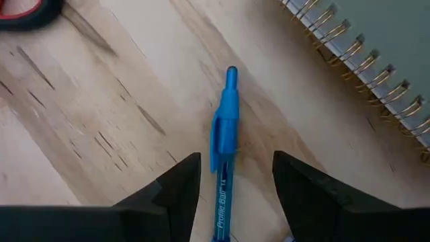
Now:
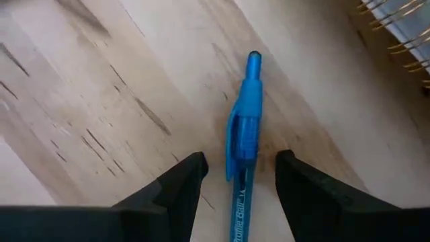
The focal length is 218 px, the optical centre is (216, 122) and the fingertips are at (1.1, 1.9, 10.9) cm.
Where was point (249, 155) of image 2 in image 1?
[229, 150]
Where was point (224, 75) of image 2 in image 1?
[209, 86]
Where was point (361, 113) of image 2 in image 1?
[324, 116]
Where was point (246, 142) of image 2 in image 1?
[227, 140]
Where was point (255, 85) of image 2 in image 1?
[233, 93]
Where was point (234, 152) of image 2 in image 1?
[217, 148]
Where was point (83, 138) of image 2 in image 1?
[95, 138]
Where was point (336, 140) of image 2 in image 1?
[303, 138]
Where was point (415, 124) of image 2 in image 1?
[371, 126]
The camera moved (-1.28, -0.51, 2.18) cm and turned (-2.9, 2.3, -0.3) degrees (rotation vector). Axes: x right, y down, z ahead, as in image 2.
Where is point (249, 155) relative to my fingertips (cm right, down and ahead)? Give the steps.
Same point in image 1: (229, 150)
Lens distortion: small
Corrected for the turn = (229, 150) rotated by (2.9, -2.3, 0.3) degrees = (220, 139)
Parallax in x = 220 - 249 = -29 px
Pixels from centre = 220 - 216 = 4 px
Depth = (focal length × move right - pixels from centre × move ahead) / parallax = (218 × (-1.28) - 4 × 2.18) / (-29) = (-279.04 - 8.72) / (-29) = -287.76 / (-29) = 9.9 cm
Right of the camera = (x - centre x) × depth / focal length = (249 - 216) × 9.9 / 218 = 1.5 cm
Down from the camera = (y - centre y) × depth / focal length = (155 - 122) × 9.9 / 218 = 1.5 cm
Offset = (right, down, depth) - fingertips = (1.5, 1.5, 9.9) - (1.1, 1.9, 10.9) = (0.4, -0.4, -1.0) cm
Between the fingers? yes
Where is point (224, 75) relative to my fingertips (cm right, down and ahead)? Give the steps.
Same point in image 1: (209, 86)
Lens distortion: small
Corrected for the turn = (209, 86) rotated by (2.9, -2.3, 0.3) degrees = (200, 74)
Parallax in x = 200 - 224 = -24 px
Pixels from centre = 200 - 216 = -16 px
Depth = (focal length × move right - pixels from centre × move ahead) / parallax = (218 × (-1.28) - (-16) × 2.18) / (-24) = (-279.04 - (-34.88)) / (-24) = -244.16 / (-24) = 10.2 cm
Right of the camera = (x - centre x) × depth / focal length = (224 - 216) × 10.2 / 218 = 0.4 cm
Down from the camera = (y - centre y) × depth / focal length = (75 - 122) × 10.2 / 218 = -2.2 cm
Offset = (right, down, depth) - fingertips = (0.4, -2.2, 10.2) - (1.1, 1.9, 10.9) = (-0.7, -4.1, -0.7) cm
Between the fingers? no
